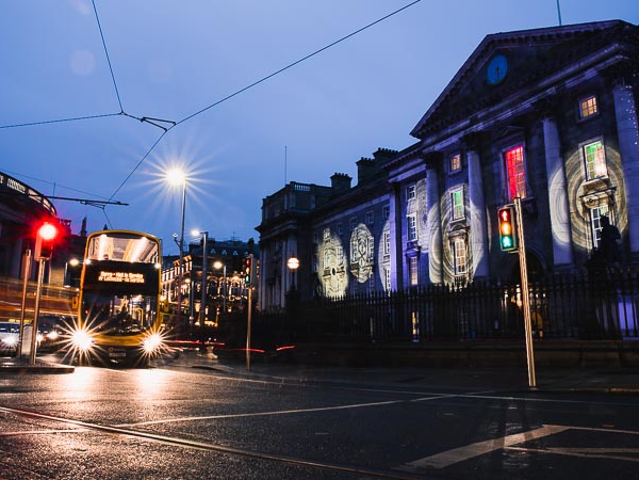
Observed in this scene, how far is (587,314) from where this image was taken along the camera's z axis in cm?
1831

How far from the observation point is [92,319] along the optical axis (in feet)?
58.7

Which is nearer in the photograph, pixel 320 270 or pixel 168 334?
pixel 168 334

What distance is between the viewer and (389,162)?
4366 cm

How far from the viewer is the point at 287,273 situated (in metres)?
60.9

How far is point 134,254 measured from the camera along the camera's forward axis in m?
18.7

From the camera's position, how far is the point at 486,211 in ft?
108

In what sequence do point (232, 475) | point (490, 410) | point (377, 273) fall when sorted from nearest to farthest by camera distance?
point (232, 475) < point (490, 410) < point (377, 273)

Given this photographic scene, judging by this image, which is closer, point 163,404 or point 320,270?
point 163,404

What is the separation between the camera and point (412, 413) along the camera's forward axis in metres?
7.24

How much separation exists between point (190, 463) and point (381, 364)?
54.2 ft

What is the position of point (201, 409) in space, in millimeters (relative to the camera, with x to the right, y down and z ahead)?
(-1659, 2379, 7366)

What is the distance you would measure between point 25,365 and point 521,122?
28.4 m

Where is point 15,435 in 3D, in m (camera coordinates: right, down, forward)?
(-2.97, 1.91, 5.03)

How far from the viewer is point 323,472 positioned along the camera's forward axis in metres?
3.90

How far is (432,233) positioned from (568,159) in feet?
35.0

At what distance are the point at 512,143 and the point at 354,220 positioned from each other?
841 inches

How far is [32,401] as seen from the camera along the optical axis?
25.5 ft

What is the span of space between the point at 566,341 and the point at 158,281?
533 inches

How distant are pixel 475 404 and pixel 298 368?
11.7 meters

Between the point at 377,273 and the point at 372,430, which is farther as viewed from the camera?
the point at 377,273

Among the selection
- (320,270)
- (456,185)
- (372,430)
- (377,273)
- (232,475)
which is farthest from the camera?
(320,270)

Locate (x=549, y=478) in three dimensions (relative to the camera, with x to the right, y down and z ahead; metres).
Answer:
(1.63, 1.69, 3.82)
